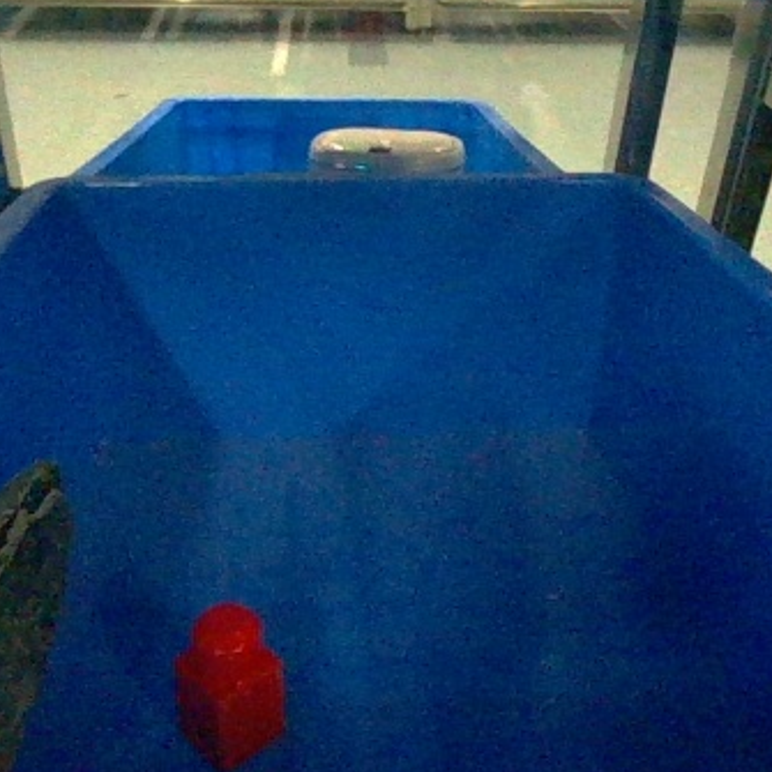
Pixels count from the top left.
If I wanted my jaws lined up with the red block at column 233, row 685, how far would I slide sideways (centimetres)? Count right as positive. -6.3
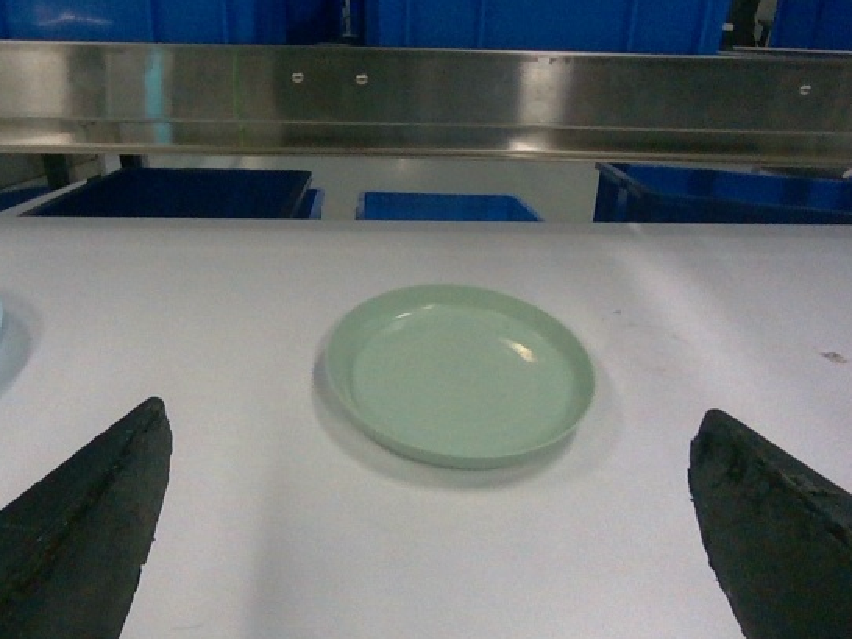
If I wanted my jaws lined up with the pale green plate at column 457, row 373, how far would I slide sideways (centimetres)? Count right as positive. +4.6
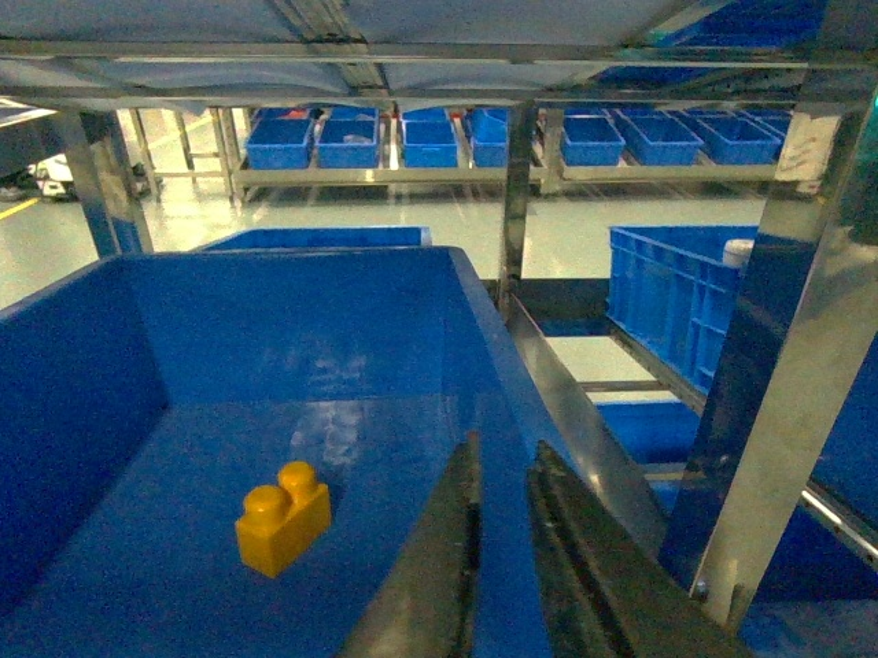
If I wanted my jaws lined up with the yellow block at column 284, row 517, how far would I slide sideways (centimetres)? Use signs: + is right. -12.0
